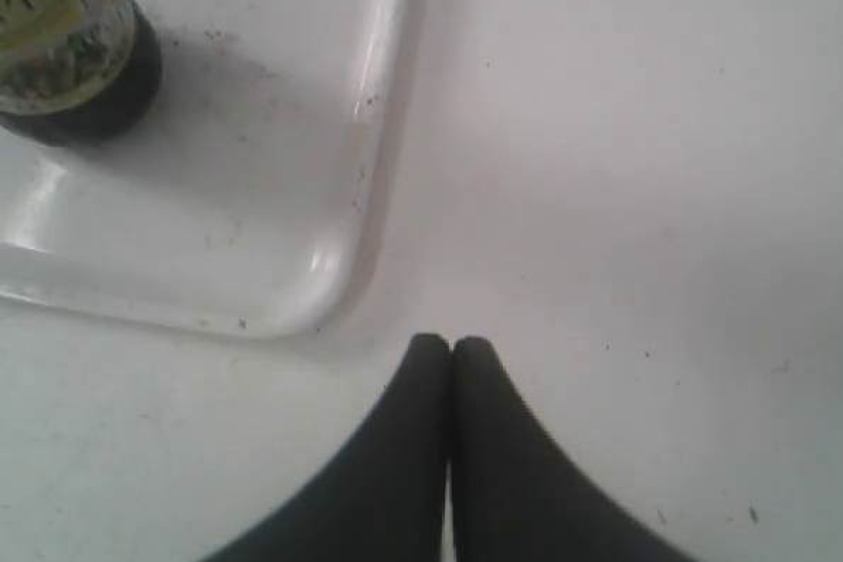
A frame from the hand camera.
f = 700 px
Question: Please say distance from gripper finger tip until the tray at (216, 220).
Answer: ~0.181 metres

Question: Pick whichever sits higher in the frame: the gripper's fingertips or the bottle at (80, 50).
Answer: the bottle at (80, 50)

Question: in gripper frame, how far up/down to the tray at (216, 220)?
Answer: down 0.029 metres

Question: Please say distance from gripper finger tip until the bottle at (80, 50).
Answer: ~0.186 metres

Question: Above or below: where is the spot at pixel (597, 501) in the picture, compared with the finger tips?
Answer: below

